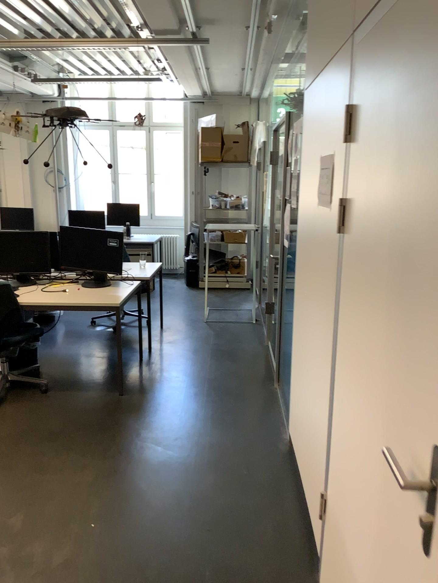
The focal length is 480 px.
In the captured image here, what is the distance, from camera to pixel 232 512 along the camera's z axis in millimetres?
2398

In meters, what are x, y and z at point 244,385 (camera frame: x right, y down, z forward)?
(0.21, 0.81, 3.90)

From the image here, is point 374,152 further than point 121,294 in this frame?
No

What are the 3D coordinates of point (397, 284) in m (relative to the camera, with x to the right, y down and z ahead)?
(0.41, 0.00, 1.12)

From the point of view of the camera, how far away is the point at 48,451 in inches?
114

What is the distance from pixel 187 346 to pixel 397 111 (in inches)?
152

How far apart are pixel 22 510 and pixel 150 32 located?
12.4ft

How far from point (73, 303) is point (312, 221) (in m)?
2.04

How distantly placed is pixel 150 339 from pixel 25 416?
5.87 ft

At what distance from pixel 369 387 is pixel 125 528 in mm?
1534

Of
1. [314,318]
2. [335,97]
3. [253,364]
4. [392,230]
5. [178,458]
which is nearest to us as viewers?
[392,230]

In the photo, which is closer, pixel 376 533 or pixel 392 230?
pixel 392 230

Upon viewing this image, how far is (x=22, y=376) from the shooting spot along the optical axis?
12.5 ft

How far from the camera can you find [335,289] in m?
1.80

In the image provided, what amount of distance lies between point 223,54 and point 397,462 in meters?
4.63

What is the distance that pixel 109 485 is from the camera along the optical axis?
8.50 feet

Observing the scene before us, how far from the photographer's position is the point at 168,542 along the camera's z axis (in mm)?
2189

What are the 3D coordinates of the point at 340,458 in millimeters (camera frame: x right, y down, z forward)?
(418, 593, 1662)

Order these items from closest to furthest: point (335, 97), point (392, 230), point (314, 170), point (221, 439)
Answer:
point (392, 230) < point (335, 97) < point (314, 170) < point (221, 439)

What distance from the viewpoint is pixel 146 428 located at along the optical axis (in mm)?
3189

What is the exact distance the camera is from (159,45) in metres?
4.58

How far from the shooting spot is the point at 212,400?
3.61 metres

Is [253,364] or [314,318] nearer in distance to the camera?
[314,318]
